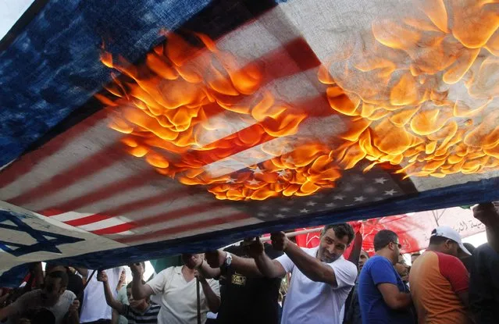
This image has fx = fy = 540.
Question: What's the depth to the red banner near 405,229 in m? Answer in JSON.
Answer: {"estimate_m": 4.69}

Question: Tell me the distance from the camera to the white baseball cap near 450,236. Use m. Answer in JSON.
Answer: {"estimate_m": 2.83}

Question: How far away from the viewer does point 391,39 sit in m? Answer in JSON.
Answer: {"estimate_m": 1.47}

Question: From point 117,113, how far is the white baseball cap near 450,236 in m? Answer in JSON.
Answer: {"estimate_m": 1.93}

